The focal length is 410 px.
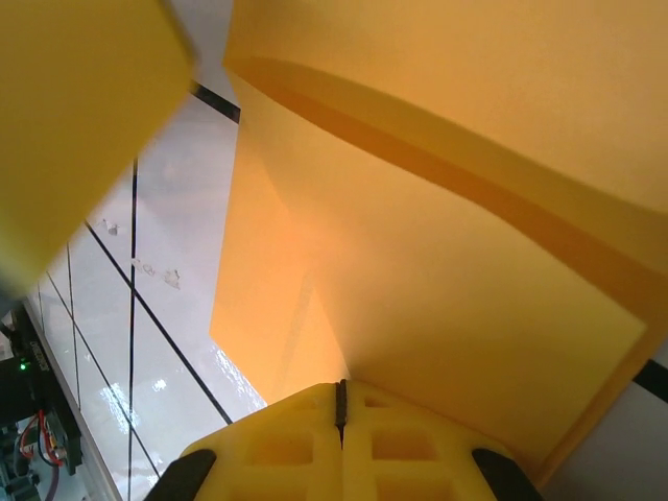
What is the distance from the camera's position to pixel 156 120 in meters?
0.060

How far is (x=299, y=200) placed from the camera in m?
0.095

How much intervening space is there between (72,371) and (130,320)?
18.1 centimetres

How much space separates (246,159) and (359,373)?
60mm

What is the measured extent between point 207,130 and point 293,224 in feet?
0.141

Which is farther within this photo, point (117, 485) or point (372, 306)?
point (117, 485)

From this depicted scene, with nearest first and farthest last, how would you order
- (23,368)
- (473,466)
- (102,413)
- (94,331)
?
1. (473,466)
2. (94,331)
3. (102,413)
4. (23,368)

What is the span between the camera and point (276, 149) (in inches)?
3.82

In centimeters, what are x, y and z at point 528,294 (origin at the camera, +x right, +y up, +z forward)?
(3.0, -0.6, 6.3)

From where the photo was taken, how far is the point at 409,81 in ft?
0.227

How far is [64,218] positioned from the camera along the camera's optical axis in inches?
2.07

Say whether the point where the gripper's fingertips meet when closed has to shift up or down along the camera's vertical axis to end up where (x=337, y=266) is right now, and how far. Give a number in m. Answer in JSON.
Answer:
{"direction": "up", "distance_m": 0.032}

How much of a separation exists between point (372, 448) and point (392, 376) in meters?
0.019

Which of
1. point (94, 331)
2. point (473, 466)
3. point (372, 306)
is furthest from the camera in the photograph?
point (94, 331)

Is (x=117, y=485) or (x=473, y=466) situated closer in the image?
(x=473, y=466)

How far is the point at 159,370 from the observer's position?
184mm

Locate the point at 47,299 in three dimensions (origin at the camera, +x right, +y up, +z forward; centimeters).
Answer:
(-24.1, -3.7, 34.4)

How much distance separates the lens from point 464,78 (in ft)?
0.206

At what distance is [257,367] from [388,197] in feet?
0.236

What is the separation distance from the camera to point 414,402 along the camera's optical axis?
83mm

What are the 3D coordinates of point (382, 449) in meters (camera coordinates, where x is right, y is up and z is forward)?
(0.009, -0.034, 0.072)

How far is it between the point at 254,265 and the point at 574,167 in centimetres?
8.1

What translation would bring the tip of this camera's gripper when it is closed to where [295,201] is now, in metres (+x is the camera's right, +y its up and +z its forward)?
(-0.011, 0.047, 0.003)

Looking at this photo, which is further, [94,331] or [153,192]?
[94,331]

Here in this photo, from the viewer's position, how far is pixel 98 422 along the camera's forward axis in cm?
29.6

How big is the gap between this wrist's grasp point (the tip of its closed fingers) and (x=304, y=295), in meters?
0.027

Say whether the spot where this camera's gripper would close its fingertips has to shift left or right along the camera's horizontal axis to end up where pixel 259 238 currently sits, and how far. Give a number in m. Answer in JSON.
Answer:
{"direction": "left", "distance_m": 0.022}
